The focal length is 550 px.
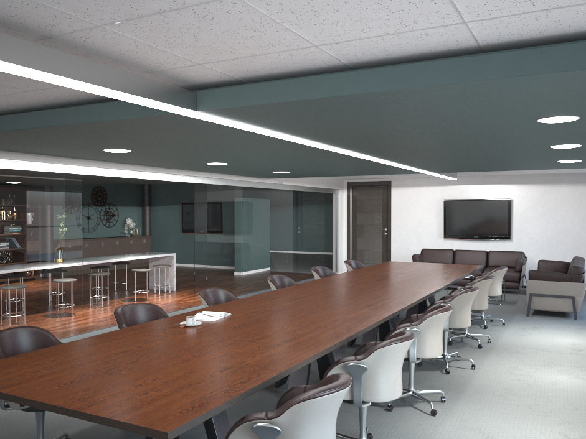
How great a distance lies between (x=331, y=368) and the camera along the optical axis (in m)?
3.09

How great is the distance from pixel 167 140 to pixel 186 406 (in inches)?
107

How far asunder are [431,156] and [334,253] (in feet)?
22.5

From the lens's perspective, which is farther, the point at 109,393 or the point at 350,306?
the point at 350,306

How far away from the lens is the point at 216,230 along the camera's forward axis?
27.6 ft

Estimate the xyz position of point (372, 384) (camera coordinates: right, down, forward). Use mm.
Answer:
(438, 915, 3053)

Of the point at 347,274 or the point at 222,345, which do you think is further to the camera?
the point at 347,274

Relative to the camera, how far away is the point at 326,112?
3.18 m

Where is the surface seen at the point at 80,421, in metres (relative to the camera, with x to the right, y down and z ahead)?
(-1.47, 1.41, 3.81)

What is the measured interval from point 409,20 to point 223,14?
2.31 feet

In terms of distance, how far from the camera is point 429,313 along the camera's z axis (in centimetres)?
396

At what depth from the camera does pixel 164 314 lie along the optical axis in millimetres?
4178

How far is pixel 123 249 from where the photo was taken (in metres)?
14.1

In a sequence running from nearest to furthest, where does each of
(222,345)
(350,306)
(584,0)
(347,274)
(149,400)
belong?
(584,0) < (149,400) < (222,345) < (350,306) < (347,274)

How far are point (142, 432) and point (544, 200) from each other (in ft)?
34.0

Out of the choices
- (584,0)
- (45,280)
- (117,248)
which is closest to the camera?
(584,0)

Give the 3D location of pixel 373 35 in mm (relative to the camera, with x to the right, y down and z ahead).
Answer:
(335, -765, 2296)

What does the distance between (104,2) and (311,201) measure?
9.50 m

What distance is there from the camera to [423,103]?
2.93 meters

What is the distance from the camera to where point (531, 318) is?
7597mm

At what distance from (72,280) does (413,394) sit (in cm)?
389

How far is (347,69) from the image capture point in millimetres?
2859
